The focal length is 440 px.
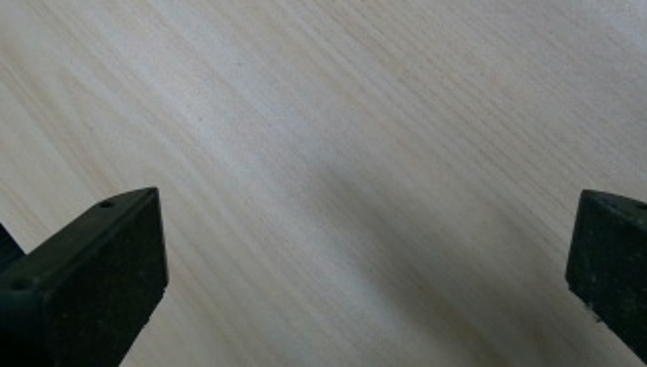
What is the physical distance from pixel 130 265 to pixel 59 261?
1.5 cm

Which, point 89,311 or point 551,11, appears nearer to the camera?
point 89,311

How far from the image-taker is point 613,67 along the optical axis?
0.111 m

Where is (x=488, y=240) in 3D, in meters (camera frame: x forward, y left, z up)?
(0.124, -0.047, -0.016)

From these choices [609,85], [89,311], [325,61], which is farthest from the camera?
[325,61]

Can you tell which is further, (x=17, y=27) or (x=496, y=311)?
(x=17, y=27)

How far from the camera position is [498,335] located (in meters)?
0.126

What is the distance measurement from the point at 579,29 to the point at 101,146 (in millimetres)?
157

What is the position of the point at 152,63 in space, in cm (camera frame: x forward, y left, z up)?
(15.0, 5.9, 4.1)

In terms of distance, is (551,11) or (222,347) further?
(222,347)

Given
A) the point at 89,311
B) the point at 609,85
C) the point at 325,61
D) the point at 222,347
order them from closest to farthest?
the point at 89,311 < the point at 609,85 < the point at 325,61 < the point at 222,347

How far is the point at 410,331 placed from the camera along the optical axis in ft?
0.439

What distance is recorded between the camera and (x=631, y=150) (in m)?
0.112

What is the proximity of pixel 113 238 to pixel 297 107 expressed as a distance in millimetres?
77

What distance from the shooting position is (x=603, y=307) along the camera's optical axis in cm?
8.2

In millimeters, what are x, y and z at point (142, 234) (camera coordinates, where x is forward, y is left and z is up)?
(82, 34, -10)

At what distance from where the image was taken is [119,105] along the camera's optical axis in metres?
0.155

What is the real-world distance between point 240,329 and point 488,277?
0.083 m

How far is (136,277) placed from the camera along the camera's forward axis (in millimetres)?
80

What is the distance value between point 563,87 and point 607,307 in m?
0.060

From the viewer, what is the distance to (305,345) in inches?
5.67

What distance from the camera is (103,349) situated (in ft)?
0.230
